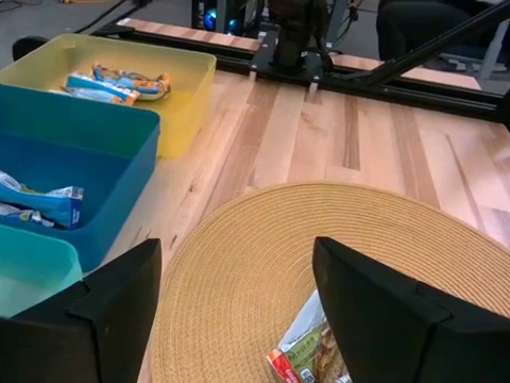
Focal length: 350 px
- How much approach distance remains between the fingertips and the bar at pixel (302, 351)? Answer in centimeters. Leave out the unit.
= 9.4
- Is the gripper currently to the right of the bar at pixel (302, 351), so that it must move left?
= No
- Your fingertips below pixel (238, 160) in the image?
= Yes
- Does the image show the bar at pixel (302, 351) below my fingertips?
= Yes
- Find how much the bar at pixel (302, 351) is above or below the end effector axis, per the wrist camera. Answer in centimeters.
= 13.1 down
